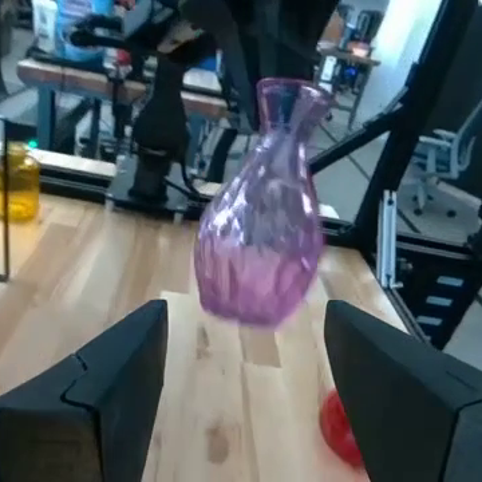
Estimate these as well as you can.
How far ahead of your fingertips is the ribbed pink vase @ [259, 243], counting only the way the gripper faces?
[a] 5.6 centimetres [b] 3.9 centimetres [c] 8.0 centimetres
c

